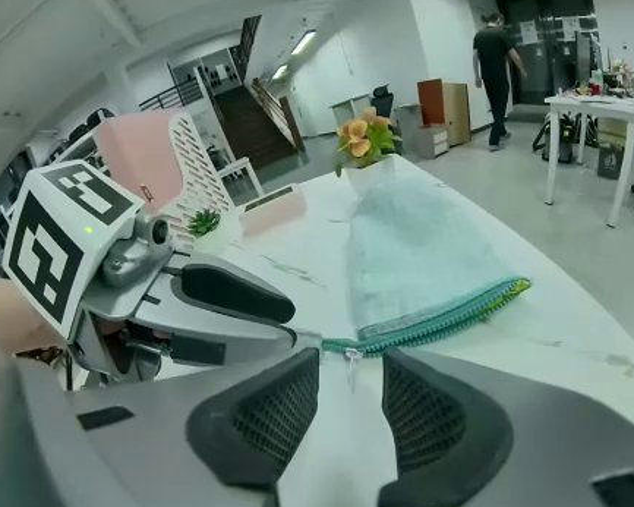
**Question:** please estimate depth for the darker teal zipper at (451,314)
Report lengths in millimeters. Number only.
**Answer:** 134

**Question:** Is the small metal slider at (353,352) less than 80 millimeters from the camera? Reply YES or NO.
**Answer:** NO

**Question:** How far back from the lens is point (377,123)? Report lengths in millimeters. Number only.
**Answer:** 302

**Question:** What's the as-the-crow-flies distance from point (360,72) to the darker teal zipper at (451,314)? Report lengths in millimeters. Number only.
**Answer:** 4360

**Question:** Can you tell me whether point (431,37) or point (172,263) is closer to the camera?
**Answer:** point (172,263)

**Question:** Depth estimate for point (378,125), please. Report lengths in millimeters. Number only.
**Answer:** 303

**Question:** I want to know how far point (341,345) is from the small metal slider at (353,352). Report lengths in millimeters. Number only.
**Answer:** 12

